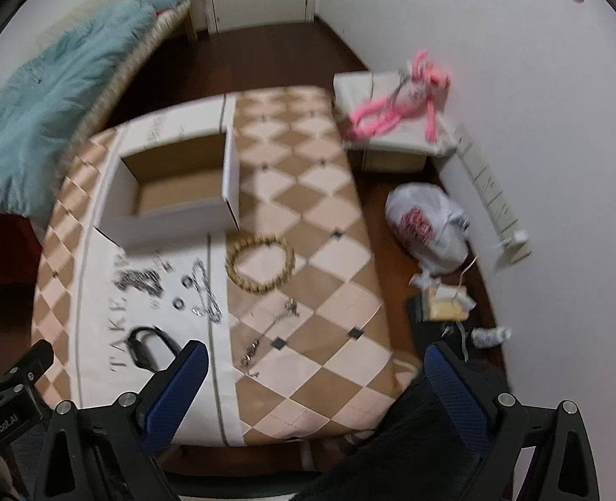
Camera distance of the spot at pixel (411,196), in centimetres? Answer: About 76.2 centimetres from the camera.
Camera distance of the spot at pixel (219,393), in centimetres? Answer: About 24.5 centimetres from the camera.
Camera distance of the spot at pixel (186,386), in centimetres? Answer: About 8.1 centimetres from the camera.
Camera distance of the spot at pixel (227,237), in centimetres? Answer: About 32.0 centimetres from the camera.
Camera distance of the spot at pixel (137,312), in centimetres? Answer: About 27.6 centimetres from the camera.
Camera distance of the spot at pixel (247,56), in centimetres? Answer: About 135.9 centimetres from the camera.
